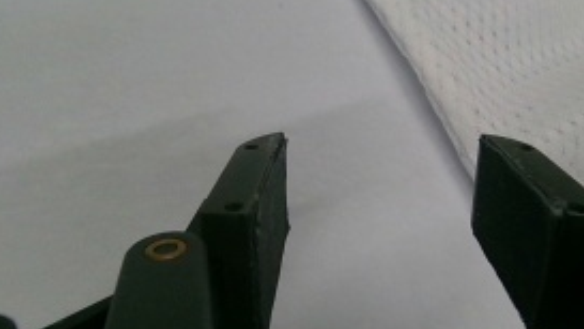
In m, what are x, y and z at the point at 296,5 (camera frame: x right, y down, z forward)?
(0.002, -0.055, 0.162)

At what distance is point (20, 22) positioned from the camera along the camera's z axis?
5.58 inches

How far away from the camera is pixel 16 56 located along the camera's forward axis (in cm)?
13.8

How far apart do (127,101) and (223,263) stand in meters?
0.081

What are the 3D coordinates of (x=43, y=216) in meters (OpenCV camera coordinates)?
(-0.064, 0.014, 0.127)

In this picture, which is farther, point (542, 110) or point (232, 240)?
point (542, 110)

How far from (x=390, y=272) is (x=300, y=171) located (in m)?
0.041

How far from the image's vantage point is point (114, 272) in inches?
4.96

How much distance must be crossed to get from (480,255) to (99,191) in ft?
0.383

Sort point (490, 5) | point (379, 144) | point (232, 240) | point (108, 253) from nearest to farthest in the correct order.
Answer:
point (232, 240)
point (108, 253)
point (379, 144)
point (490, 5)

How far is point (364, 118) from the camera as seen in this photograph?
0.154m

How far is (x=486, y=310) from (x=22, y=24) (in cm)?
16.4

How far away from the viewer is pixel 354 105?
15.4 centimetres

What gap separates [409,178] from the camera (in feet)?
0.493

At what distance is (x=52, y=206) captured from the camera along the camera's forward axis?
0.128 meters

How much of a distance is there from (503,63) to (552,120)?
0.094 ft

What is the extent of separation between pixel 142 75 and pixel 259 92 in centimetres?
3.5

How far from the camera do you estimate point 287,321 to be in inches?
5.11

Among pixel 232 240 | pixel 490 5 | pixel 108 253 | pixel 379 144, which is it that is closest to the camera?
pixel 232 240

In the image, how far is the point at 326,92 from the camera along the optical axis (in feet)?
0.505

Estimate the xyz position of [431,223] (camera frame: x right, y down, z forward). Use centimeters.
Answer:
(4.5, 1.9, 14.7)

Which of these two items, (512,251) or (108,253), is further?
(108,253)

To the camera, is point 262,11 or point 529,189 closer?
point 529,189
